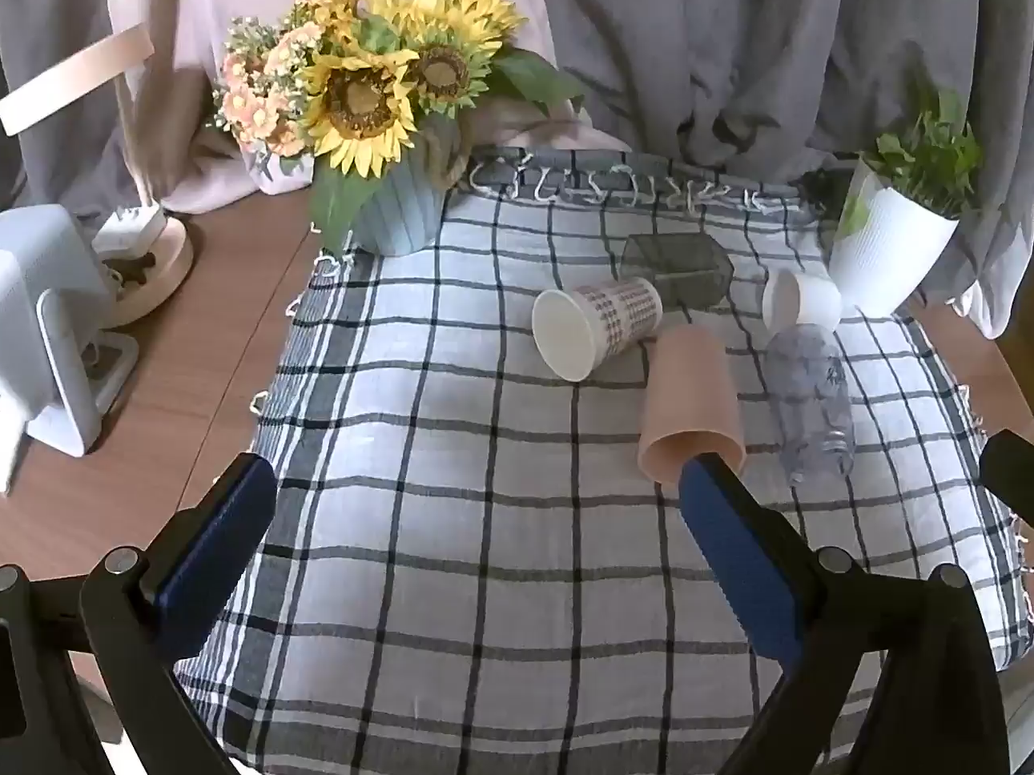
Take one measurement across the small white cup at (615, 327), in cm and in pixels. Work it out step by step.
True span ≈ 10.8 cm
Endpoints: (535, 339), (660, 321)
Apparent span = √((660 - 535)² + (339 - 321)²) = 126 px
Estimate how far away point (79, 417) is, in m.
0.308
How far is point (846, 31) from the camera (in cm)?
39.7
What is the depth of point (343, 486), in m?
0.327
